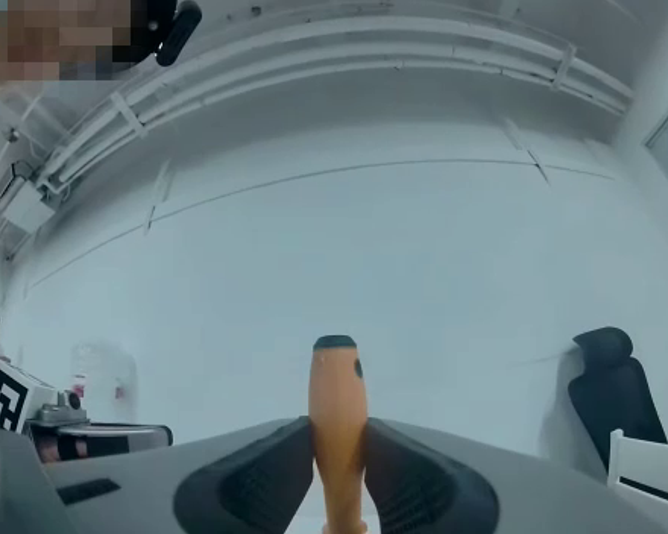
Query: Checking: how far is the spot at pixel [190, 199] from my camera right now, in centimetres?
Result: around 136.6 centimetres
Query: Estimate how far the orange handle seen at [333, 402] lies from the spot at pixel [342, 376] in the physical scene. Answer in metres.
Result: around 0.012 metres
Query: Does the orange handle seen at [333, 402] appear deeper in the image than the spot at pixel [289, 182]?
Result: nope
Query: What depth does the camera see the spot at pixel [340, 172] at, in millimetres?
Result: around 1246 millimetres
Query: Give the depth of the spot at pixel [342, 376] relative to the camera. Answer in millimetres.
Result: around 93 millimetres
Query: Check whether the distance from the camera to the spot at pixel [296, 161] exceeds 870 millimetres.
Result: yep
